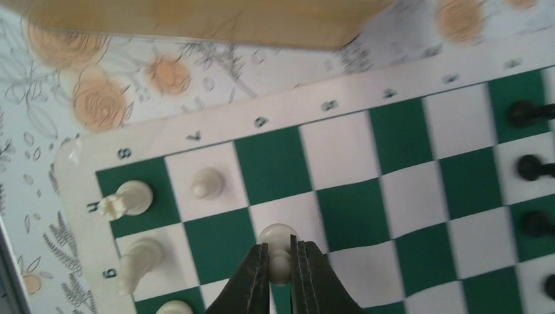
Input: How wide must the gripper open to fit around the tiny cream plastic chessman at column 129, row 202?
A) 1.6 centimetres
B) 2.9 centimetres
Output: A) 1.6 centimetres
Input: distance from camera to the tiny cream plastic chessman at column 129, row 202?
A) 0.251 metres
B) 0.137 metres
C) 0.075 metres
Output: B) 0.137 metres
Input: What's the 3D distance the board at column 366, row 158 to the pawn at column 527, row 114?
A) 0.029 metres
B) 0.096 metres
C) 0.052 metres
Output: B) 0.096 metres
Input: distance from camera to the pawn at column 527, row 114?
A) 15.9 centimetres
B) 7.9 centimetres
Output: A) 15.9 centimetres
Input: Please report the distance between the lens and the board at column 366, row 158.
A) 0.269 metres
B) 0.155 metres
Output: B) 0.155 metres
